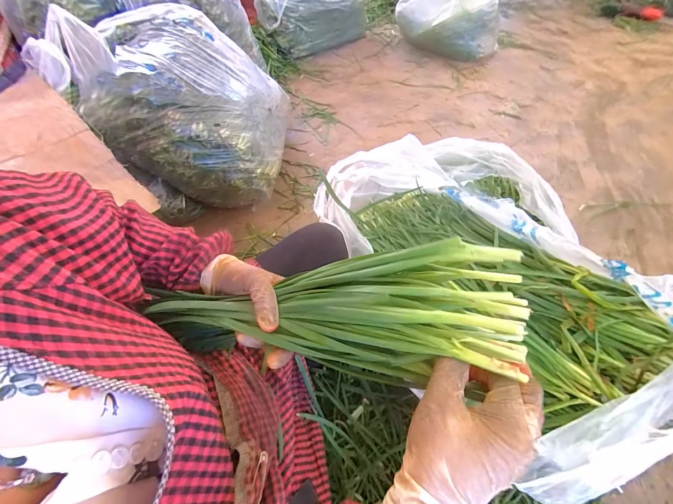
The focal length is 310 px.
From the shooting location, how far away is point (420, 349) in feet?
0.836

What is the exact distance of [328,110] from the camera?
1601 millimetres

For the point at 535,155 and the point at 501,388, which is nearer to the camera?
the point at 501,388

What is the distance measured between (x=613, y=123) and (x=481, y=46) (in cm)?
81.8

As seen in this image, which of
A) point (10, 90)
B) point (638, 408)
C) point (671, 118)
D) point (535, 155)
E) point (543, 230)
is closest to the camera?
point (638, 408)

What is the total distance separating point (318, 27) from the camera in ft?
6.114

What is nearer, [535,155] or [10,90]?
[10,90]

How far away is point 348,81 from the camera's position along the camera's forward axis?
72.40 inches

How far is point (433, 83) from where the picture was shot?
1.690 m

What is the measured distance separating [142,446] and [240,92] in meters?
1.123

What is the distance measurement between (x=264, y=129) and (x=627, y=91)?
203.0 cm

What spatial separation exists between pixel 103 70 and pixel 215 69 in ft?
1.075

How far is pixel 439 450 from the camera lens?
0.209 meters

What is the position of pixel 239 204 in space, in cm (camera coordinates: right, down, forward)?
(-35.4, -17.6, 115.2)

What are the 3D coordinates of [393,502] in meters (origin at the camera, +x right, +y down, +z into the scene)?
(0.037, 0.163, 0.205)

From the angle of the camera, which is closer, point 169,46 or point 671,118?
point 169,46

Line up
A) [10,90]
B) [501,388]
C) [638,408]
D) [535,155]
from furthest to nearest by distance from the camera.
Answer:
[535,155] → [10,90] → [638,408] → [501,388]

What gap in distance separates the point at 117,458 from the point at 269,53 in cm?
226.0

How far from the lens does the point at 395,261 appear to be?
0.963 ft

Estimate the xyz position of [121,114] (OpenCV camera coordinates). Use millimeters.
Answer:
(-610, -390, 895)

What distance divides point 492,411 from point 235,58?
1.365 metres

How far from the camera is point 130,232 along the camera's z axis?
372mm

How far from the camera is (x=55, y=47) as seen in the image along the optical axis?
0.929 m
